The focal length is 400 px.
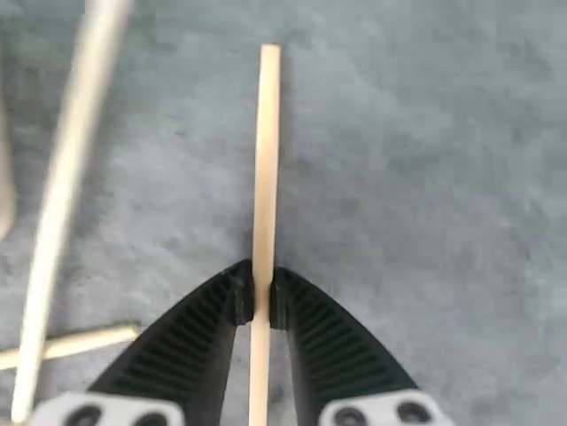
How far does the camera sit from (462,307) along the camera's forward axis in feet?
0.412

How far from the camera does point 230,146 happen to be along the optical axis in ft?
0.360

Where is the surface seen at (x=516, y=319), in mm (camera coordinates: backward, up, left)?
(-128, -33, -71)

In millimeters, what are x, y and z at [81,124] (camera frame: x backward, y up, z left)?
(-107, 24, 56)

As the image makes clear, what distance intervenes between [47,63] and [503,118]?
4.76 inches

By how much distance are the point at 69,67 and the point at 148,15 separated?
2.5 cm

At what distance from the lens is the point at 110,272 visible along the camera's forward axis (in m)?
0.122

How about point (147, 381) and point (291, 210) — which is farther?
point (291, 210)

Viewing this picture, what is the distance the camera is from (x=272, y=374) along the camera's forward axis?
0.438ft

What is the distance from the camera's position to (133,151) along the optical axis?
0.110 meters

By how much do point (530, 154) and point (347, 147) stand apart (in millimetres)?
51

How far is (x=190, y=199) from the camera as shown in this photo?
0.115 metres

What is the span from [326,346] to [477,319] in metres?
0.061

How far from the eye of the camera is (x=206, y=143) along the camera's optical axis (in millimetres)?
109

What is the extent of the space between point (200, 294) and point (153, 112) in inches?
1.97

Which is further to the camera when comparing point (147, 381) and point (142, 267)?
point (142, 267)

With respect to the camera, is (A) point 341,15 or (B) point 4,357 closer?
(A) point 341,15

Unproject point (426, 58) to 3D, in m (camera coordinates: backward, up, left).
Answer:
(-0.104, 0.040, -0.035)

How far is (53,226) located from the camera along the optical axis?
115 mm

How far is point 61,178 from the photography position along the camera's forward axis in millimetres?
111

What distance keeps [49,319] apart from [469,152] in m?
0.137
